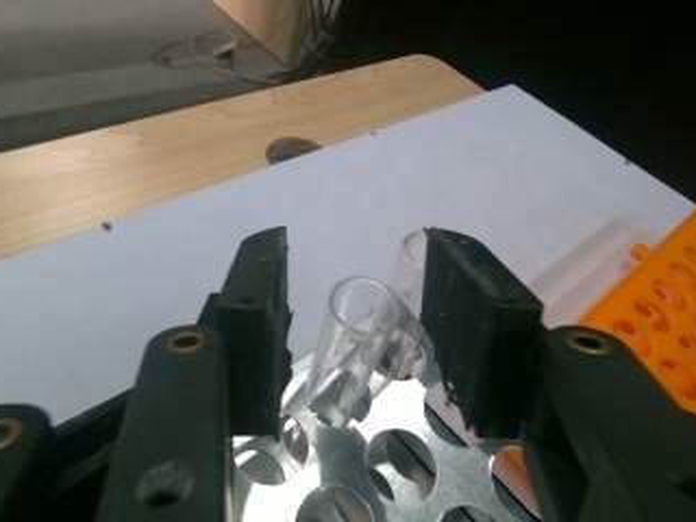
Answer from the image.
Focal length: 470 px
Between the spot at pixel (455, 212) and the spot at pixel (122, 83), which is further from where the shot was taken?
I think the spot at pixel (122, 83).
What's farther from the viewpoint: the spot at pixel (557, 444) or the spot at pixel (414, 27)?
The spot at pixel (414, 27) is the farther one.
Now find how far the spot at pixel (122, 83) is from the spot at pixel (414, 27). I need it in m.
They're about 0.929 m apart.
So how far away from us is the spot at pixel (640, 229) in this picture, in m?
Roughly 0.356 m from the viewpoint.
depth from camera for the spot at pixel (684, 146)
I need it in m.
0.927 m, roughly.
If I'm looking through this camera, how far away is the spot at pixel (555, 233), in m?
Roughly 0.327 m.
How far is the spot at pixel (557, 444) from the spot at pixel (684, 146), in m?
My estimate is 1.064 m.
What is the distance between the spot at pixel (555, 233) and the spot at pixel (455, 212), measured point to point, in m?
I'd say 0.071 m.
